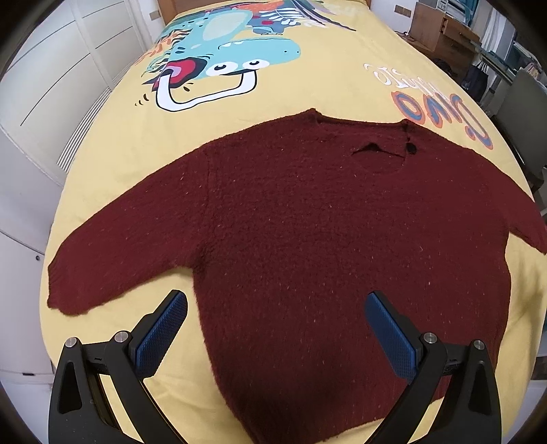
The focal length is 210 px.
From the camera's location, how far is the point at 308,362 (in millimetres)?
184

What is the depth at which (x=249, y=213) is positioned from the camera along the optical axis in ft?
0.785

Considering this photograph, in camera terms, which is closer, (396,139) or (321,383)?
(321,383)

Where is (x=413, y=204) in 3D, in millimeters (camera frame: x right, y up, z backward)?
(182, 33, -233)

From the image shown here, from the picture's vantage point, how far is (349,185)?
0.246 metres

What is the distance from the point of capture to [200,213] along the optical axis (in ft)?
0.792

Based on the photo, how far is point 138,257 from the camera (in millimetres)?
228

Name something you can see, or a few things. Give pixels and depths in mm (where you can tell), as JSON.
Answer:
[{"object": "small dark red knitted sweater", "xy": [307, 225], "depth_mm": 232}, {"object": "yellow bedspread", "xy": [307, 79], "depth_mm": 354}, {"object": "desk", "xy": [444, 30]}]

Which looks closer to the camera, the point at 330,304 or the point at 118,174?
the point at 330,304

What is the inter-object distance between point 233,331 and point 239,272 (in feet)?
0.213

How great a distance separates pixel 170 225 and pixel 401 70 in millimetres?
709

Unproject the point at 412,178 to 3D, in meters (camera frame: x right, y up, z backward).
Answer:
(0.194, 0.072, -0.245)

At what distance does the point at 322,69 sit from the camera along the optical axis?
0.374m

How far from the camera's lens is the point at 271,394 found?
17.3cm

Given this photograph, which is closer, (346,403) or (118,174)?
(346,403)

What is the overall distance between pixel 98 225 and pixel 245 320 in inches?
11.02

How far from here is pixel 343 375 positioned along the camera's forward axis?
17.5cm

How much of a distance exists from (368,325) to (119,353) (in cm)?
21.7
